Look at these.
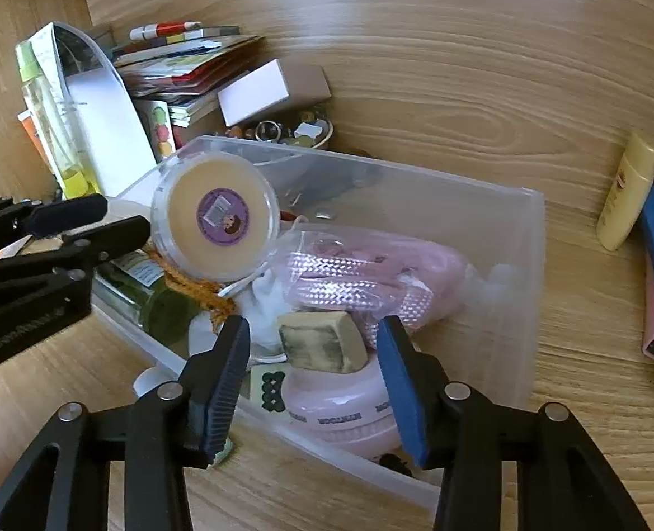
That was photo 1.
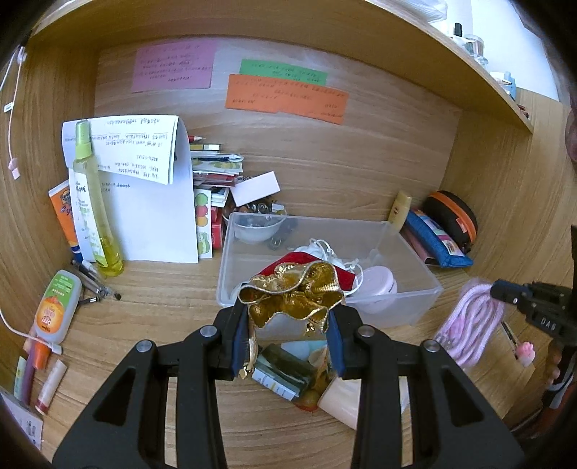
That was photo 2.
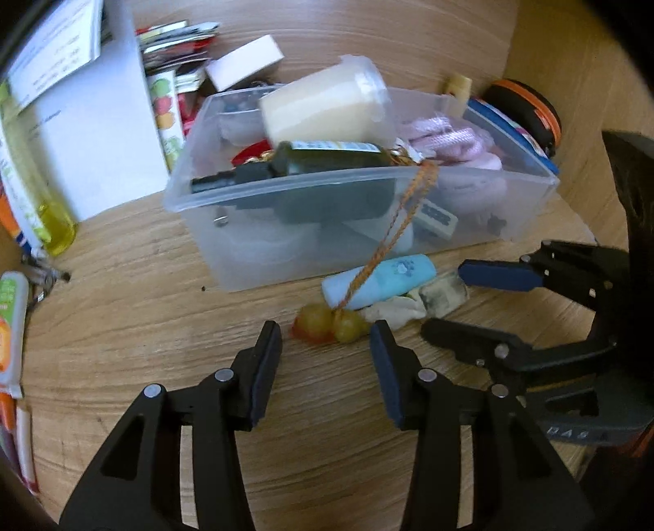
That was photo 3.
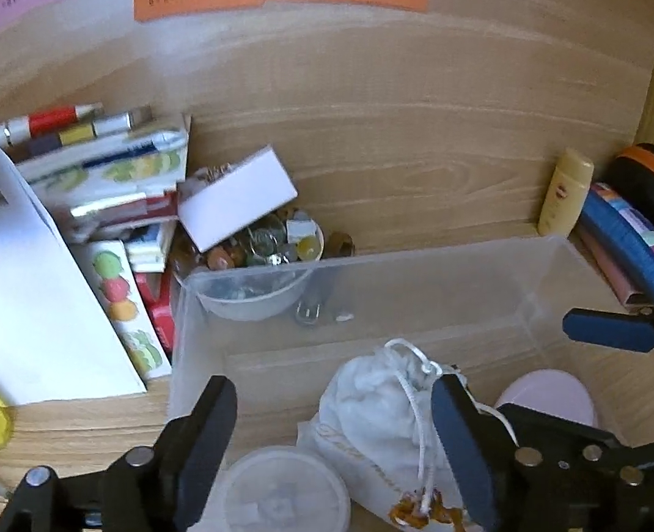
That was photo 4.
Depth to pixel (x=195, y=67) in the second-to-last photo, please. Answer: 0.148 m
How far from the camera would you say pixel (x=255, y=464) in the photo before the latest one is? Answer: 0.086 m
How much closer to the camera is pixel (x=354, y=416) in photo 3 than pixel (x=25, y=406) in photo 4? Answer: 0.099 m
